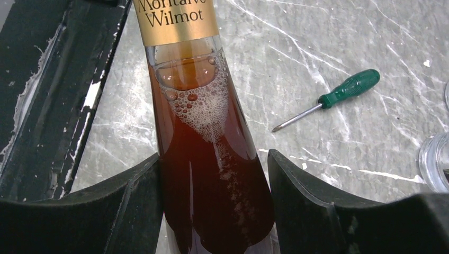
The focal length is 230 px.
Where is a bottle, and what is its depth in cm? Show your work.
Location: (218, 208)
Edge pixels: (157, 133), (245, 120)
Size in pixels = √((245 - 157)² + (133 - 120)²) = 89 px
Physical size ≈ 4.1 cm
Distance = focal length × physical size / size in pixels = 230 × 4.1 / 89 = 10.6 cm
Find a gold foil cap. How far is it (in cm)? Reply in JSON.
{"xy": [175, 20], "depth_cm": 7.8}
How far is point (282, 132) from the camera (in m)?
0.29
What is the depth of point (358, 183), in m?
0.29
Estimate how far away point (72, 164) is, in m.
0.24
